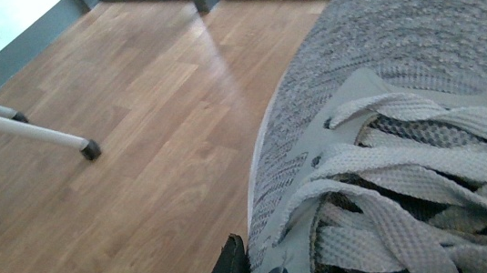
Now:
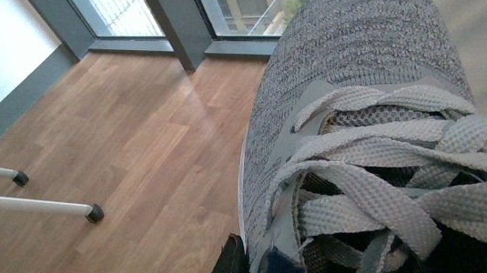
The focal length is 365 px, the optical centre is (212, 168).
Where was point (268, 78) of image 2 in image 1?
moved
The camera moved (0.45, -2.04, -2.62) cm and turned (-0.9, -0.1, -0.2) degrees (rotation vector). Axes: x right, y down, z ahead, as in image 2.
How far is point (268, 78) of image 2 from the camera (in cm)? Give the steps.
In image 1: it moved, so can't triangulate
Depth ≈ 12.7 cm
